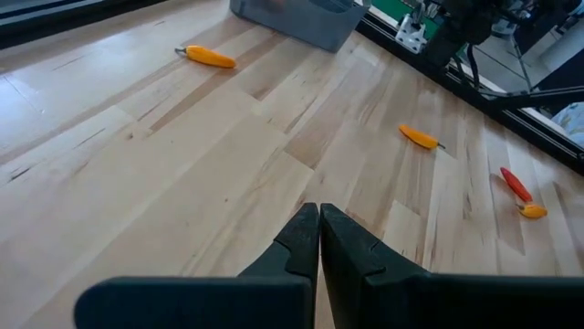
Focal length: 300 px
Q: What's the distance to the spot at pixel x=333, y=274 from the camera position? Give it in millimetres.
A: 82 mm
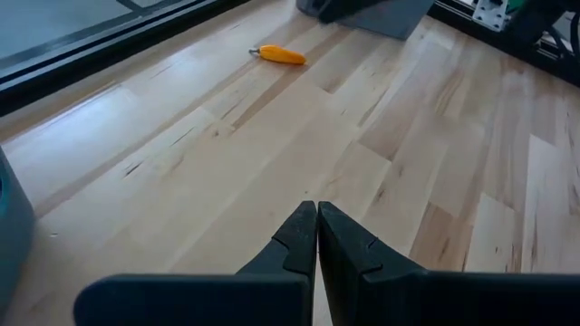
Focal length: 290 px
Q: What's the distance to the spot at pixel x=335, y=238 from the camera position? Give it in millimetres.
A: 76 mm
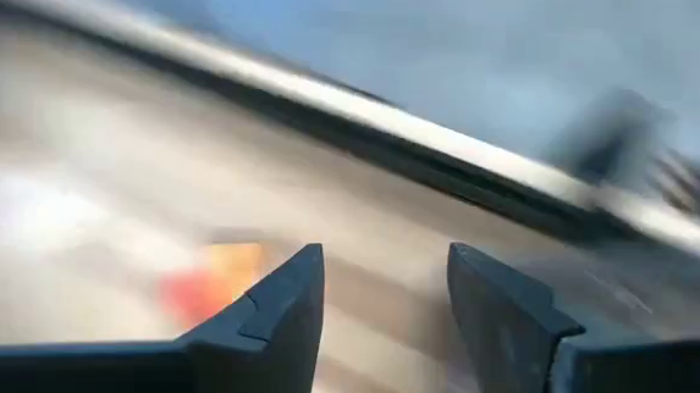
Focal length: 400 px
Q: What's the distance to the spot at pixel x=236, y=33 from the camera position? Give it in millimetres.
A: 305 mm
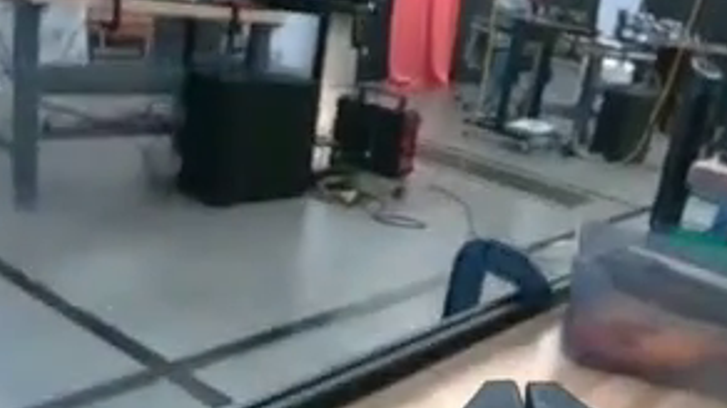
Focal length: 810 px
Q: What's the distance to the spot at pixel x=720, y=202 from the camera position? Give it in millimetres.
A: 1684 mm
